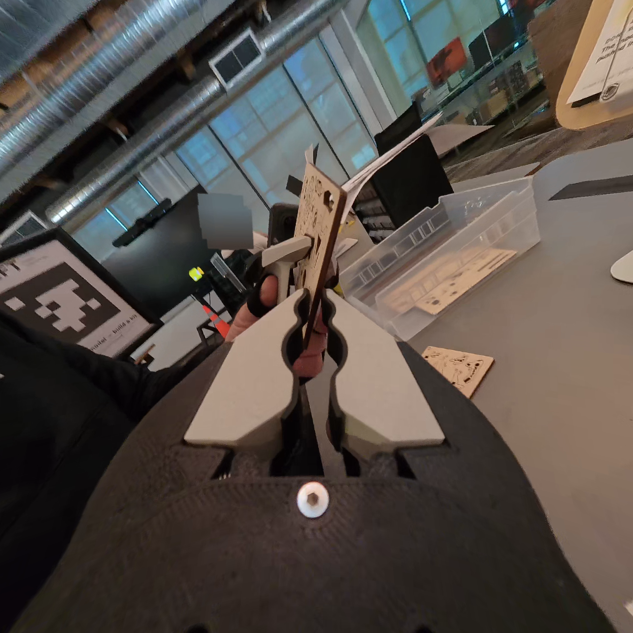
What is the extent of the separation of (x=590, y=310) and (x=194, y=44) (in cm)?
477.5

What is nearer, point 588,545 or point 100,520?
point 100,520

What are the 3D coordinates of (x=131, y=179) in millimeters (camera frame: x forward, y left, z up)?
(4313, 3012, 2225)

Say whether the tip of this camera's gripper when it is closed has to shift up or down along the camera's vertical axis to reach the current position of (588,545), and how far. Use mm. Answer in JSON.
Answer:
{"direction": "down", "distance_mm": 156}

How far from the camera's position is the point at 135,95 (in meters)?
3.311

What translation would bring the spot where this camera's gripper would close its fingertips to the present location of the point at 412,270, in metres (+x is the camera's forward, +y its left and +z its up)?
(0.226, -0.136, 0.051)

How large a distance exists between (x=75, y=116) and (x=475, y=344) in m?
3.769

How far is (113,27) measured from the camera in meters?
2.232

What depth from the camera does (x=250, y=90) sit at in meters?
4.346

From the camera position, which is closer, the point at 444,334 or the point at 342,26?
the point at 444,334

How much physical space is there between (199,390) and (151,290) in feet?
13.728

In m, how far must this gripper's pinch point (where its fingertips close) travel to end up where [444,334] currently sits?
0.303

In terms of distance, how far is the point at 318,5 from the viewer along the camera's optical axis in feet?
11.450

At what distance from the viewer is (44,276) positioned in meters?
0.568

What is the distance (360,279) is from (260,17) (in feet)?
16.674

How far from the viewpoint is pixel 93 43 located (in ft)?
7.362

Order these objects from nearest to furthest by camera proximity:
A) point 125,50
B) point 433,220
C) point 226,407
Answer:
point 226,407
point 433,220
point 125,50

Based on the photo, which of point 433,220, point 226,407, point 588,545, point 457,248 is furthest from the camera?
point 433,220

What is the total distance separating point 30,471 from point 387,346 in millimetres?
321

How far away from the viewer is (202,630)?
0.037m

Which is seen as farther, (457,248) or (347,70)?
(347,70)

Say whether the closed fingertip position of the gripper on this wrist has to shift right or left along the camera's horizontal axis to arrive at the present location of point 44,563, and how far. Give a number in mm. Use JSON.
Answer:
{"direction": "left", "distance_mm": 195}

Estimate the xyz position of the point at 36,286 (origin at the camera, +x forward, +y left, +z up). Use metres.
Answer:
(0.555, 0.585, 0.062)

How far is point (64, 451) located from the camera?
10.06 inches

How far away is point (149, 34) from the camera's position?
2321 mm

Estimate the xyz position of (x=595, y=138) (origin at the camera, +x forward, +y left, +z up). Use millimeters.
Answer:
(2028, -2129, 1361)

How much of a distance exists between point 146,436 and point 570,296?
41.9cm
